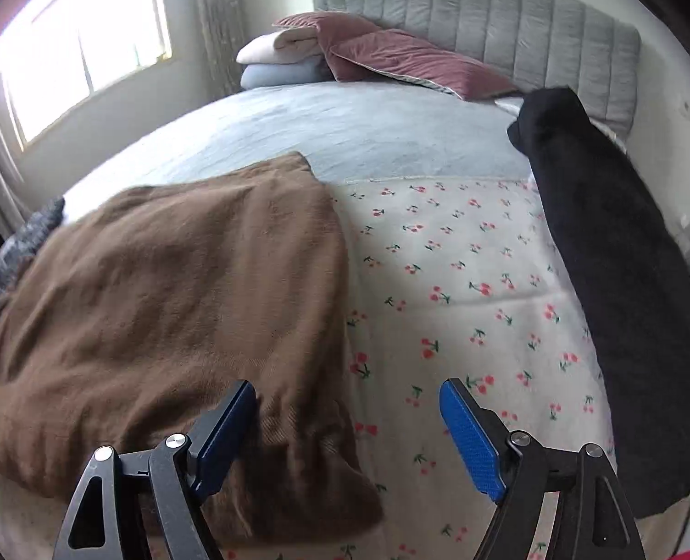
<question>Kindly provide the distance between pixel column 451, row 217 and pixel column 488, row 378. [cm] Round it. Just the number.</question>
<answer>15</answer>
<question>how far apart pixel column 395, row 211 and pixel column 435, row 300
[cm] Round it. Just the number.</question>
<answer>10</answer>
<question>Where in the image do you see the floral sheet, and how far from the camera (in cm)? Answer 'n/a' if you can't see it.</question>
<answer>column 463, row 278, 19 centimeters</answer>
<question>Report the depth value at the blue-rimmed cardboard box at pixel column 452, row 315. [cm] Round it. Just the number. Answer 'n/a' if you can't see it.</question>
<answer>n/a</answer>
